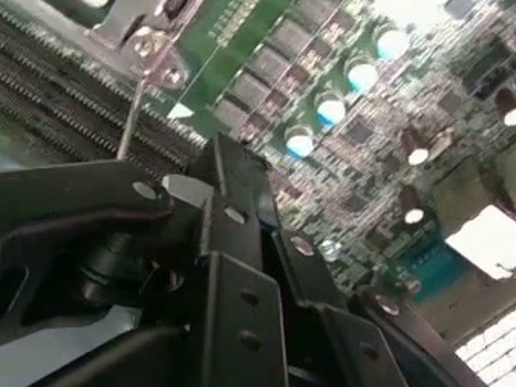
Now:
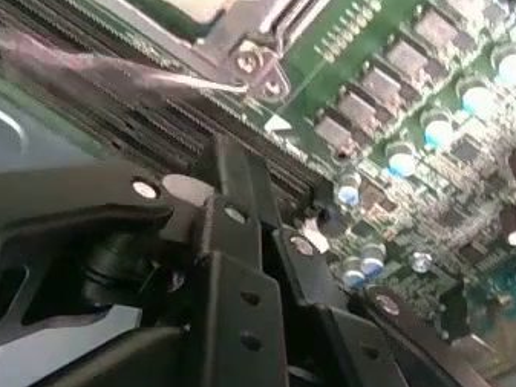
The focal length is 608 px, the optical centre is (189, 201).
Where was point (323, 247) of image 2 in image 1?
hidden
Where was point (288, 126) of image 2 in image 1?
[190, 113]
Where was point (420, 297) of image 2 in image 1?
hidden
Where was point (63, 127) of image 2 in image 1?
out of view
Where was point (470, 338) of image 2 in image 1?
hidden
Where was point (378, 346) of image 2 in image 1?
on the gripper
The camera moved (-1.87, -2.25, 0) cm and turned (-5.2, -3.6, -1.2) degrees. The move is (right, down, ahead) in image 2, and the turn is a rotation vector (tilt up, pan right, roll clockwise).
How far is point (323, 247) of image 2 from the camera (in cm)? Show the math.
In image 1: hidden, so can't triangulate
Estimated depth ≈ 20.3 cm
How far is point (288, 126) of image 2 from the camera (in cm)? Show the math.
In image 1: (190, 113)
Lens distortion: small
Without the rotation = (190, 113) rotated by (5.2, 3.6, 1.2) degrees = (231, 56)
Parallax in y = 56 - 126 = -70 px
Pixels from centre = 56 - 201 = -145 px
Depth = (focal length * move down - pixels from centre * move ahead) / parallax = (608 * (-2.25) - (-145) * 0) / (-70) = (-1368 - 0) / (-70) = -1368 / (-70) = 19.5 cm
